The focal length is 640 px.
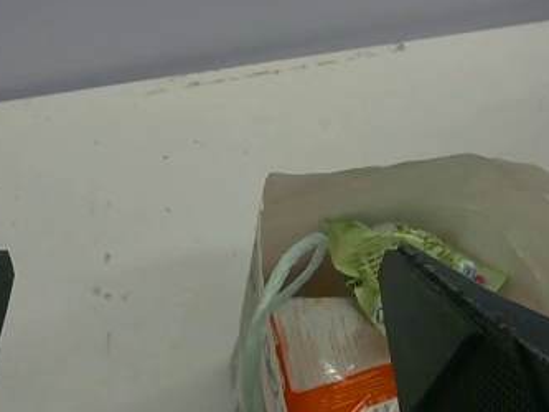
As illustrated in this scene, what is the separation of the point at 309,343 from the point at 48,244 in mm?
306

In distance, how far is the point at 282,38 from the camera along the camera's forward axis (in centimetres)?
68.6

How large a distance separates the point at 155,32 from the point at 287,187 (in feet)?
1.300

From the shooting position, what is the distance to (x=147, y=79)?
680 mm

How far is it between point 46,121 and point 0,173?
7.5 cm

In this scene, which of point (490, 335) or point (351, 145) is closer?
point (490, 335)

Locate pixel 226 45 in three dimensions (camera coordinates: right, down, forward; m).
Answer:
(-0.051, -0.171, 0.674)

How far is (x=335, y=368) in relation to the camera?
35.3 cm

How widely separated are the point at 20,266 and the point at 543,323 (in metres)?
0.525

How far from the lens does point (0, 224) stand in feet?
1.879

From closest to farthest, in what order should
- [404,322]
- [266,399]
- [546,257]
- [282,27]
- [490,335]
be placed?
1. [490,335]
2. [404,322]
3. [266,399]
4. [546,257]
5. [282,27]

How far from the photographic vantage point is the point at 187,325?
53.3cm

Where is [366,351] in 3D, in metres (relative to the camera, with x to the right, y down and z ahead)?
(0.049, 0.078, 0.355)

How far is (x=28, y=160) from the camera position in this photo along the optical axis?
61.2 centimetres

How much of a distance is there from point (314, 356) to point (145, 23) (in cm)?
40.1

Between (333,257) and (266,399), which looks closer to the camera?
(266,399)

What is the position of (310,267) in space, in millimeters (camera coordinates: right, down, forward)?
(19, 33, 350)

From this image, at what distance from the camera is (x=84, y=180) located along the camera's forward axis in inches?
23.76

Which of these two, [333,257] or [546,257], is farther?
[333,257]

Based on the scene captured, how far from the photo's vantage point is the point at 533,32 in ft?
2.432

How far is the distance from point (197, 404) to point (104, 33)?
36.2 centimetres

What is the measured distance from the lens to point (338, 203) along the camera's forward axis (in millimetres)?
327

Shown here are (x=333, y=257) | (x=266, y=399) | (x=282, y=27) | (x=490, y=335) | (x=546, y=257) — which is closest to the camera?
(x=490, y=335)
